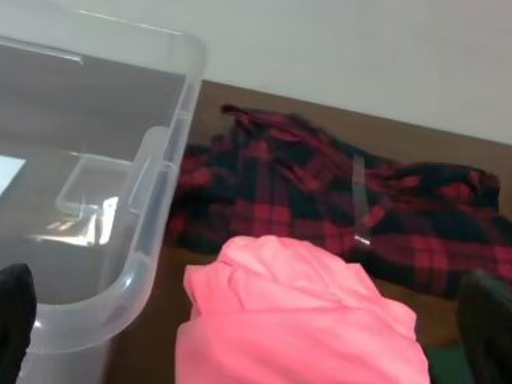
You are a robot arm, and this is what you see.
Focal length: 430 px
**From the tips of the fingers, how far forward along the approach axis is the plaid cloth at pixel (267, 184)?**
24.3 cm

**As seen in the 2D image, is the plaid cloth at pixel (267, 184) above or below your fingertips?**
Above

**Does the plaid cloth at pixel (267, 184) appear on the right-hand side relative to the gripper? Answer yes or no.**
Yes

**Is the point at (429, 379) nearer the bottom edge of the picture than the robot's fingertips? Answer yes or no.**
Yes

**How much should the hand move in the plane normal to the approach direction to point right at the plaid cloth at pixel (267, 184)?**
Right: 1.8 cm, then down: 10.9 cm

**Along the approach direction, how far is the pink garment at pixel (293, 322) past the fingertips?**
11.1 cm

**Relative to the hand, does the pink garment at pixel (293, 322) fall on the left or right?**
Right

